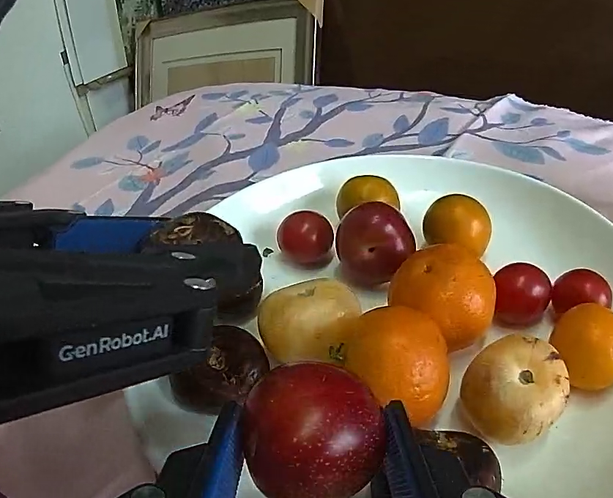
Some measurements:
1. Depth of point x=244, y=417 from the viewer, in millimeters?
~108 mm
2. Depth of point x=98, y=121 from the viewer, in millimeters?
~1331 mm
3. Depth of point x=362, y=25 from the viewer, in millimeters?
~1011 mm
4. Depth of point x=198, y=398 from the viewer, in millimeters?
~166 mm
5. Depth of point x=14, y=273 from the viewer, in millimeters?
~68 mm
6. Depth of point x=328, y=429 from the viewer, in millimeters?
~97 mm
